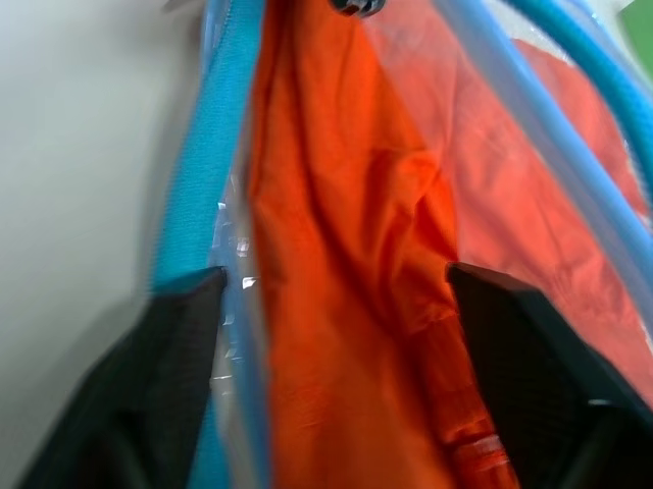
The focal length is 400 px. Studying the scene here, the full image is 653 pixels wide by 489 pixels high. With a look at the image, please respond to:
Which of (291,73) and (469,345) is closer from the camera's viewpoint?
(469,345)

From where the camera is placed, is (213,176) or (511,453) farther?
(213,176)

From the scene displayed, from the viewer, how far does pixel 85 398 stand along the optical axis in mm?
61

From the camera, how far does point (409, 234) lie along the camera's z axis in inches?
5.30

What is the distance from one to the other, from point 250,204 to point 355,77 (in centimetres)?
6.7

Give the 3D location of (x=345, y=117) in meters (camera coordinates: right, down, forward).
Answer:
(0.009, -0.045, 0.142)

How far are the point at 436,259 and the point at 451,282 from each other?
35 millimetres

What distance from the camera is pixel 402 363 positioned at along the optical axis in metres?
0.11

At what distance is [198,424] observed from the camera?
79 mm

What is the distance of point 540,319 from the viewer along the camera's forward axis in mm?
69

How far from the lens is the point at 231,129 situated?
0.11 m

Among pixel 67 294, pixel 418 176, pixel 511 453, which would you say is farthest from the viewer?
pixel 418 176

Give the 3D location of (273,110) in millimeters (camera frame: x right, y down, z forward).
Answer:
(-15, -44, 133)

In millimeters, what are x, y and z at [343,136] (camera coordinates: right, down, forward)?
(8, -37, 140)

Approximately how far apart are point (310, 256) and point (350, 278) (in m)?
0.01

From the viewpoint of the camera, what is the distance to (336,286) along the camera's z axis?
0.12m

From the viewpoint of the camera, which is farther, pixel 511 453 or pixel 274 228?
pixel 274 228

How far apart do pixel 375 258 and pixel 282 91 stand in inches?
2.55

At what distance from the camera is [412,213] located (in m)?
0.14

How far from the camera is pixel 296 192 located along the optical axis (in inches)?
5.00

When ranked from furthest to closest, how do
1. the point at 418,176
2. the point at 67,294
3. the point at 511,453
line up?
the point at 418,176, the point at 67,294, the point at 511,453

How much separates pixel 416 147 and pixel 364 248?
0.06 m
